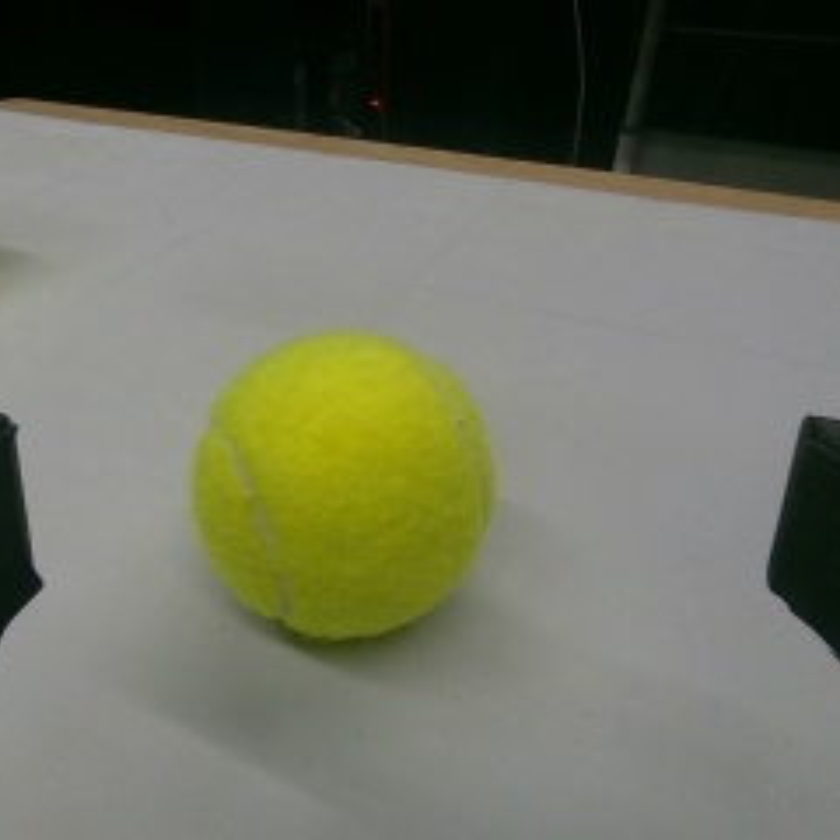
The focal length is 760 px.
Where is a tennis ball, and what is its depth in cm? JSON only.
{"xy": [344, 470], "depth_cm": 13.8}
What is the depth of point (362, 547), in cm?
14.0
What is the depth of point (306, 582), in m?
0.145
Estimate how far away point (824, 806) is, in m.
0.142
